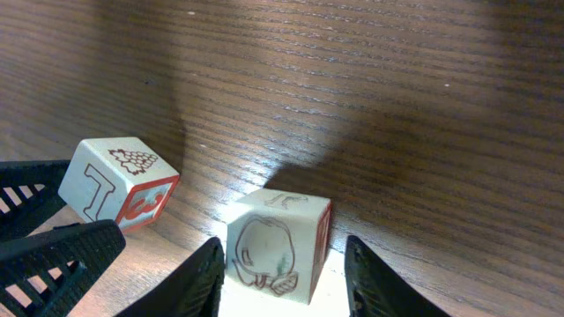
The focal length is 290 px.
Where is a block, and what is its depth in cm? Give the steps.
Position in the image: (120, 180)
Edge pixels: (71, 159), (163, 205)
Size in the image = sqrt((163 - 71)^2 + (205 - 159)^2) = 103 px
Actual size: about 4.2 cm
Depth = focal length * actual size / size in the image = 290 * 4.2 / 103 = 11.8 cm
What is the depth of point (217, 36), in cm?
12.2
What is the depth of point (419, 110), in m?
0.101
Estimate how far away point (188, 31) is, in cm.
12.6
